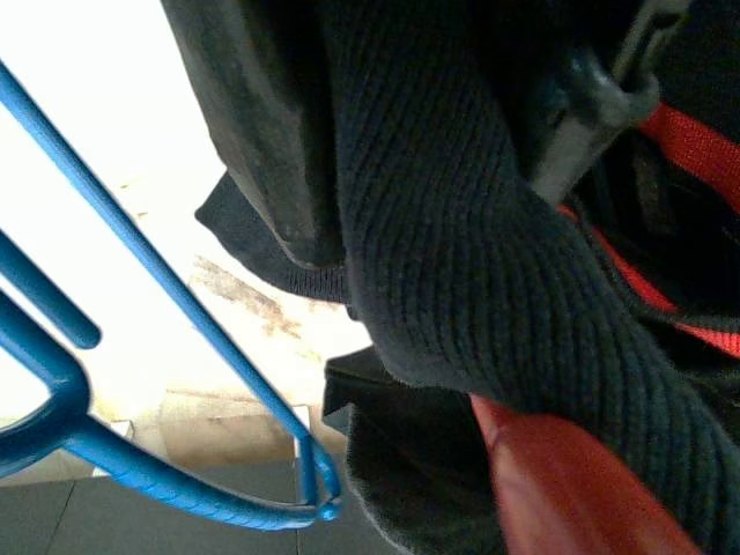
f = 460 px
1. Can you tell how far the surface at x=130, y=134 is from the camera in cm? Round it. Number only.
73
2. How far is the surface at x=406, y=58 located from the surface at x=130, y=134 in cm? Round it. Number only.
81
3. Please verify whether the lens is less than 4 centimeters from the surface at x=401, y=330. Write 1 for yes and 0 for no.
0
